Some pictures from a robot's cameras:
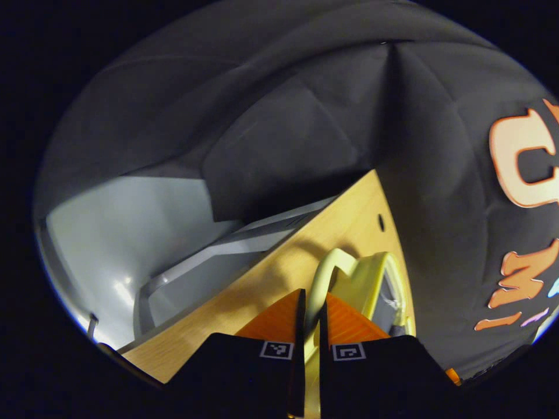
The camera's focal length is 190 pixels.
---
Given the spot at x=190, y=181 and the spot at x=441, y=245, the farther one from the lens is the spot at x=190, y=181.
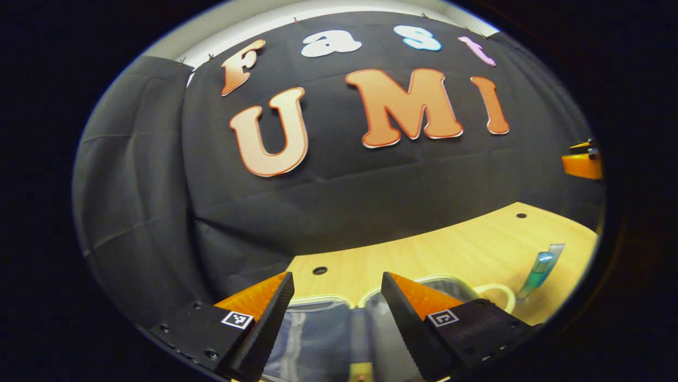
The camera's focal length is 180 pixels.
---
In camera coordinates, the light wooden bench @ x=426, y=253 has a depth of 53.2 centimetres.
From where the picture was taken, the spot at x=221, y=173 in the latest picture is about 61.3 centimetres away.
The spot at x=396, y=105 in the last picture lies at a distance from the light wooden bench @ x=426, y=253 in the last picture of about 59.2 centimetres.
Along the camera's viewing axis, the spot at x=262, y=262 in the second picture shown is 67.5 centimetres out.
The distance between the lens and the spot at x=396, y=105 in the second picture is 52.8 centimetres.
